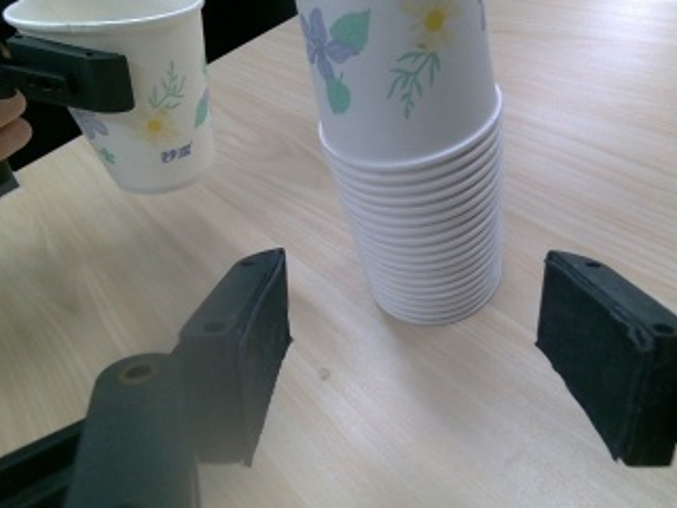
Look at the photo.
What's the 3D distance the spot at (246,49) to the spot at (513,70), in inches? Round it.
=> 12 inches
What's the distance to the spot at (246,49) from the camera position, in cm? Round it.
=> 54 centimeters
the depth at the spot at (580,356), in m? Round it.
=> 0.08 meters
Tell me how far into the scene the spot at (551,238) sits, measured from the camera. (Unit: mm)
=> 243 millimeters
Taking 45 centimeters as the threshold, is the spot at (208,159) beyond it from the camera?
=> No
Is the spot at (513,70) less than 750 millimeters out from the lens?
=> Yes
